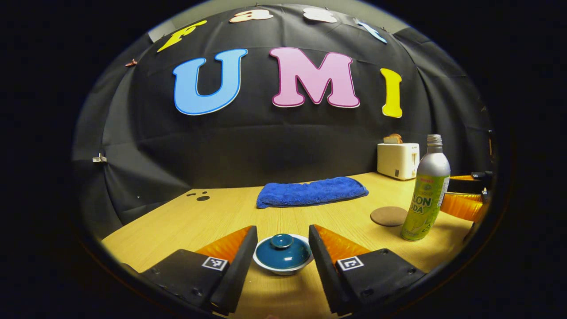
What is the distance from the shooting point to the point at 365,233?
0.625ft

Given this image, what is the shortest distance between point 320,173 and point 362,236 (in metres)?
0.390

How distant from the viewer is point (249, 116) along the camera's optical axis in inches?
18.63

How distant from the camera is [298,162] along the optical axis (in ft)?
1.781

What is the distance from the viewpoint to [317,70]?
1.390 feet

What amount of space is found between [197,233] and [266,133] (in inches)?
16.51

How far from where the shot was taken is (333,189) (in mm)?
394

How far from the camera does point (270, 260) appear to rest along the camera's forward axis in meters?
0.113

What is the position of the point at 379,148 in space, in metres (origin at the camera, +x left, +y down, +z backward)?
(-0.438, -0.077, -0.541)

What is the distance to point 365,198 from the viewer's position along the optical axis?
34.3cm

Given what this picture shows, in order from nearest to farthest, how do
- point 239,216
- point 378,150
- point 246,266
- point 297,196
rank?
1. point 246,266
2. point 239,216
3. point 297,196
4. point 378,150

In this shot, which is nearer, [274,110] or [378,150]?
[274,110]

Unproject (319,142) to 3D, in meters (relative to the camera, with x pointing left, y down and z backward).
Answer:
(-0.136, -0.088, -0.522)

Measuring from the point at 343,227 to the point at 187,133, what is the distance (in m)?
0.622

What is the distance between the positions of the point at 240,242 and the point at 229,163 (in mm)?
467

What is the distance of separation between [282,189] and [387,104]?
628mm

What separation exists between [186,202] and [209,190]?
155 millimetres

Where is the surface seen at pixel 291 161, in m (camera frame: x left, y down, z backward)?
(-0.028, -0.004, -0.541)

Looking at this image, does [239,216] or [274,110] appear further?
[274,110]

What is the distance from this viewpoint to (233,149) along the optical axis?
51.0 cm

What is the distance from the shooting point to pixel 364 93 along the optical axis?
45.8cm

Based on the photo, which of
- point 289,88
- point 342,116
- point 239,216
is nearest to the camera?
point 239,216

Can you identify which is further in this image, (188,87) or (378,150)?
(378,150)
